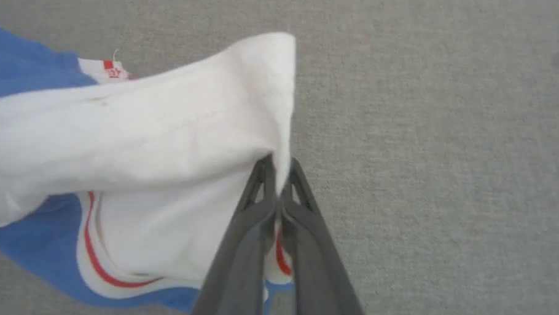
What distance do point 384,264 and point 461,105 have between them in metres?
0.092

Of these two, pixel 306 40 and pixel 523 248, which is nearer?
pixel 523 248

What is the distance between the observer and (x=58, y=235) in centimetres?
13.9

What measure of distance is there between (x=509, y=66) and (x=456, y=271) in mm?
117

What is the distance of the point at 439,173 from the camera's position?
0.152 m

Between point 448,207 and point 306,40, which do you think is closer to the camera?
point 448,207

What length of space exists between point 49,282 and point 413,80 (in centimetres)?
21.3

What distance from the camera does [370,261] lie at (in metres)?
0.142

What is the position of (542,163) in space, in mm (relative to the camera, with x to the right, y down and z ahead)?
(131, 3, 154)

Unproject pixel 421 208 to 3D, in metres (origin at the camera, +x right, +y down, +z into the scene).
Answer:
(0.067, 0.024, 0.148)

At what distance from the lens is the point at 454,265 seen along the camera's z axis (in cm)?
14.2

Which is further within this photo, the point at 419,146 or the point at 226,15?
the point at 226,15

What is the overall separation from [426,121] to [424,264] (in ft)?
0.230

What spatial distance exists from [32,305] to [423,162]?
0.202m

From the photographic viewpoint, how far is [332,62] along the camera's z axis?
171 mm

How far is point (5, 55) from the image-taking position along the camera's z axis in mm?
139

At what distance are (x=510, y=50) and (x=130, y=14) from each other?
23.2 centimetres

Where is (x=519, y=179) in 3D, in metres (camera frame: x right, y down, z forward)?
(0.117, 0.011, 0.152)

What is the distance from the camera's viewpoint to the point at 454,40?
0.572 feet

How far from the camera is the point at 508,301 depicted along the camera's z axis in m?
0.138

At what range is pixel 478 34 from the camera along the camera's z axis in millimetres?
176
